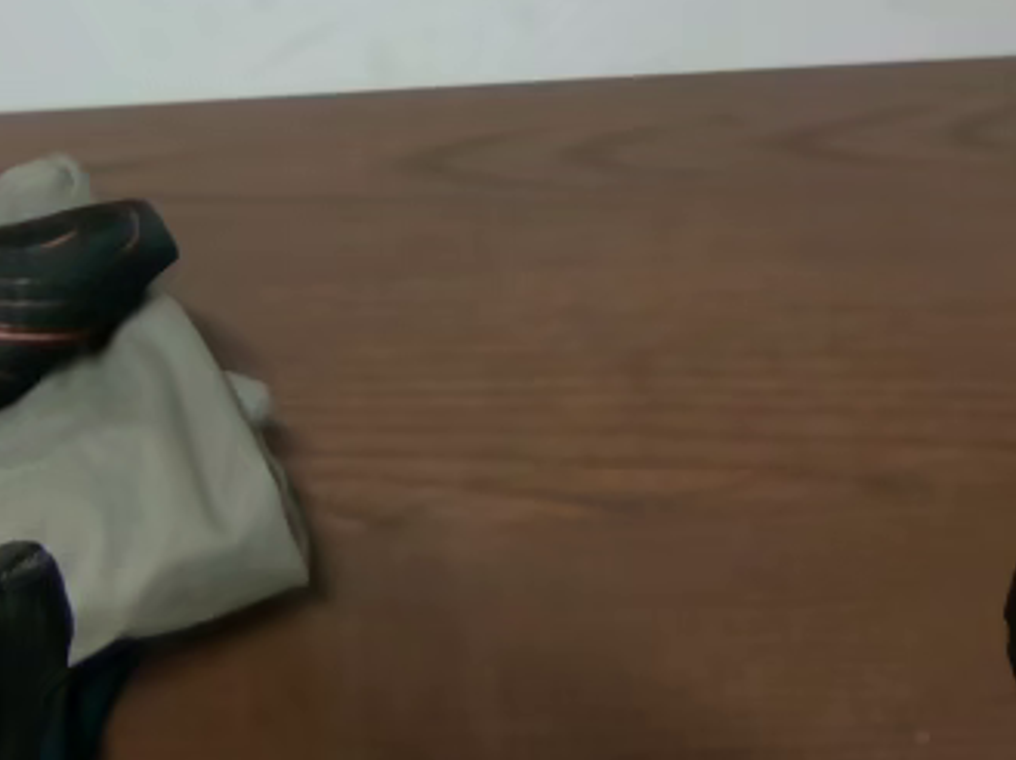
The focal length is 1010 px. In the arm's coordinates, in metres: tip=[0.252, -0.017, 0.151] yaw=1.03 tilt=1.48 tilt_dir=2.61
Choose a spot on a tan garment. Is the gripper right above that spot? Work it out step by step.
Tan garment: pixel (75, 498)
Spot straight below the gripper: below the image
Error right in the image ≈ -0.115 m
Error up in the image ≈ 0.110 m
Image right, in the arm's axes = (cos(yaw), sin(yaw)) = (cos(1.03), sin(1.03)) = (0.515, 0.857)
Image up, in the arm's axes = (-sin(yaw), cos(yaw)) = (-0.857, 0.515)
Move = error right × image right + error up × image up = -0.115 × (0.515, 0.857) + 0.110 × (-0.857, 0.515) = (-0.153, -0.042) m
New position = tip + move = (0.252, -0.017) + (-0.153, -0.042) = (0.099, -0.059) m
Distance to move = √((-0.153)² + (-0.042)²) = 0.159 m
Lined up (within 0.02 m)? 0.159 ≥ 0.02, so no
